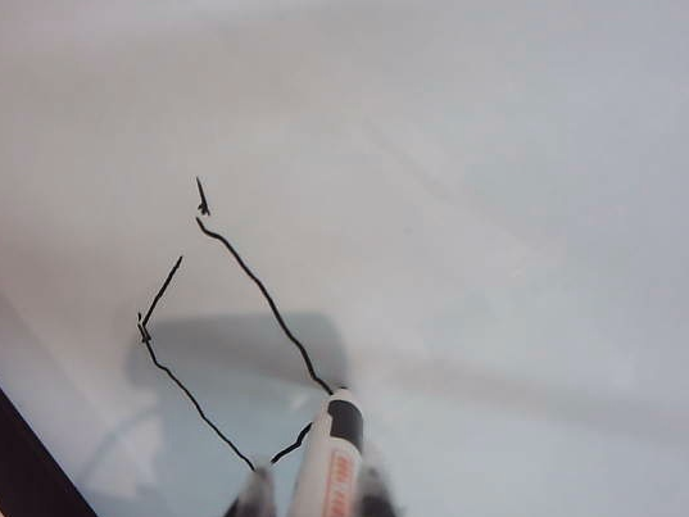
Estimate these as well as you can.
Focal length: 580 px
1. If I'm looking through this camera, how far away is the pen @ column 330, row 489?
94mm.
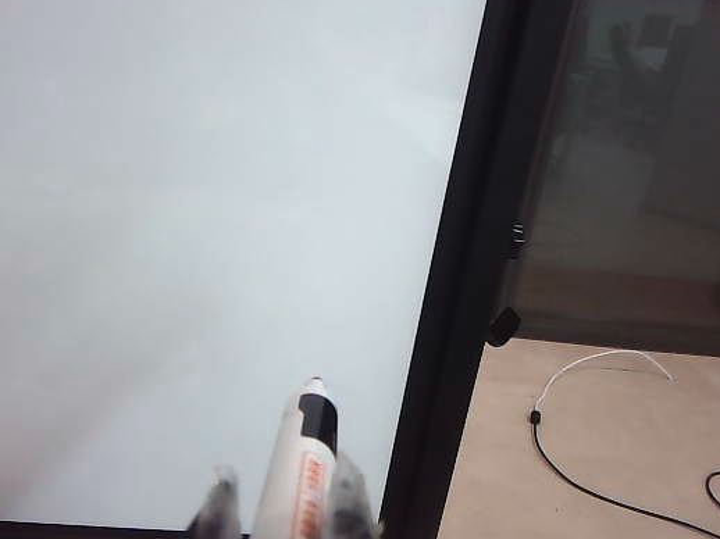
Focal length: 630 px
2. If I'm looking through this camera, how far away is the point at column 452, row 93?
320mm.
